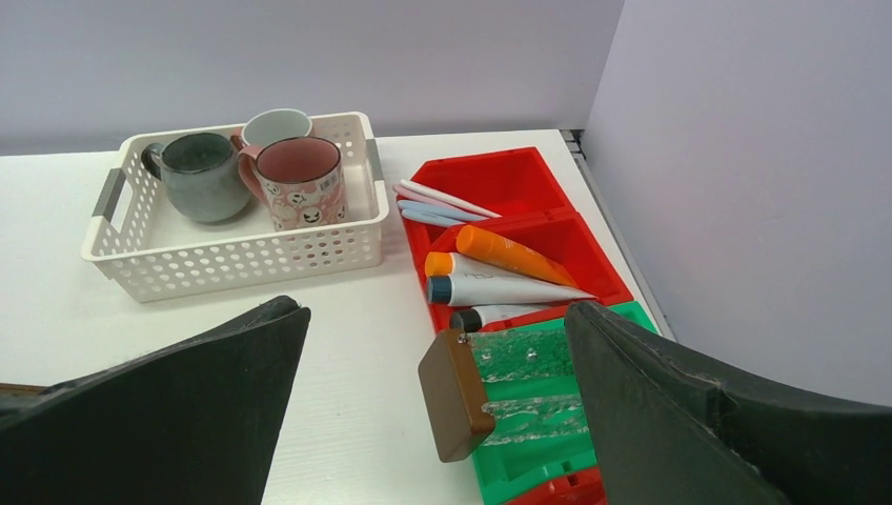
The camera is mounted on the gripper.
Operator: Would the hand remain short of the white basket at (168,257) following a 13 inches forward move along its axis? Yes or no?
Robot: no
Operator: What is the fingertip distance to the pink patterned mug at (289,170)? Answer in a sentence.
Robot: The gap between the jaw tips and the pink patterned mug at (289,170) is about 14.1 inches.
Operator: How far left or right should I steer the arm to line up with the white basket at (168,257)? Answer in a sentence.
Robot: For the fingers to line up with the white basket at (168,257), the hand should shift 10.4 inches to the left.
